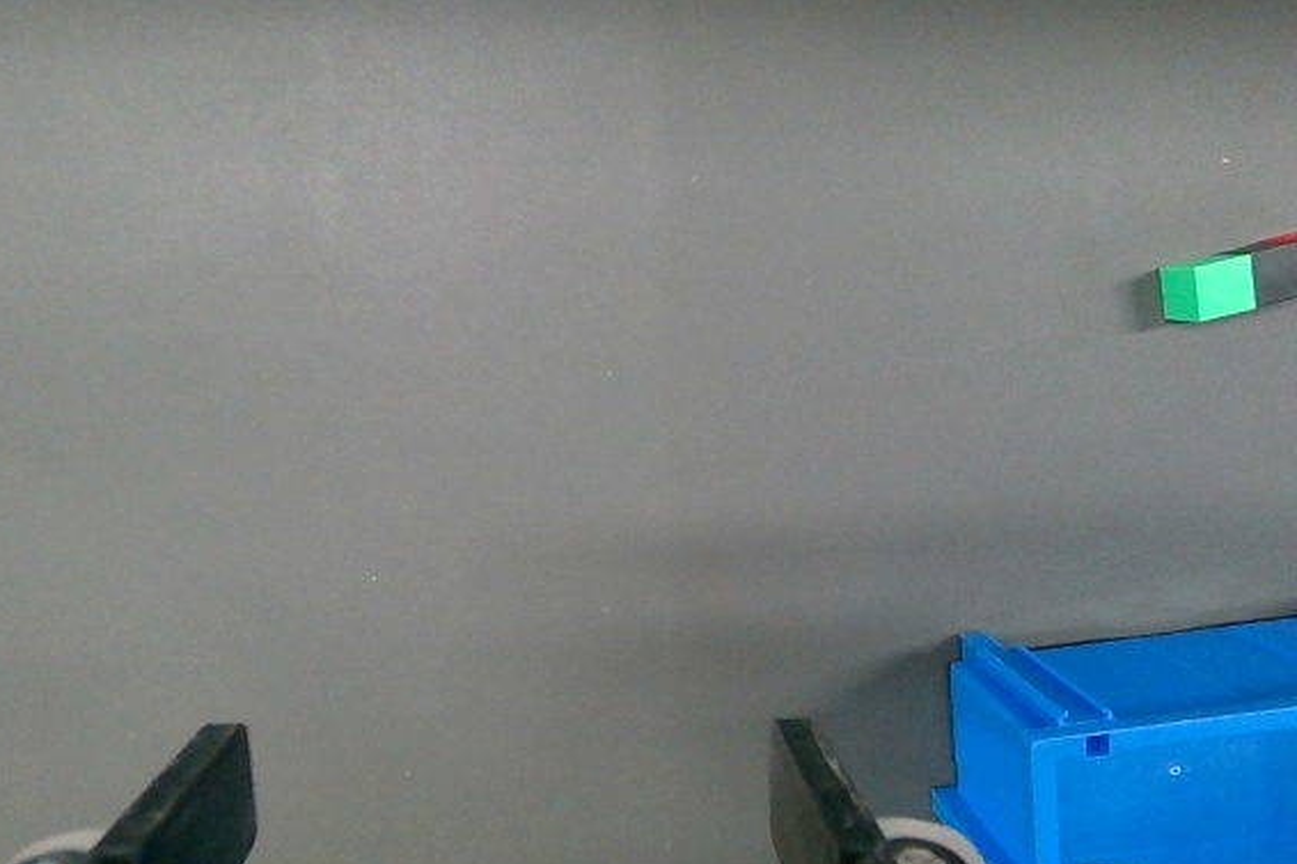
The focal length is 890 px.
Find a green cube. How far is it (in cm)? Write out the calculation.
Location: (1213, 287)
Edges: (1202, 261), (1214, 317)
Apparent size = sqrt((1214 - 1202)^2 + (317 - 261)^2) = 57 px
Real size ≈ 3.6 cm
Depth = focal length * real size / apparent size = 890 * 3.6 / 57 = 56.2 cm
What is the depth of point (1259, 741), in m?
0.628
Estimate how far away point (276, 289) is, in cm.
57.7
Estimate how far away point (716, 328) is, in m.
0.584
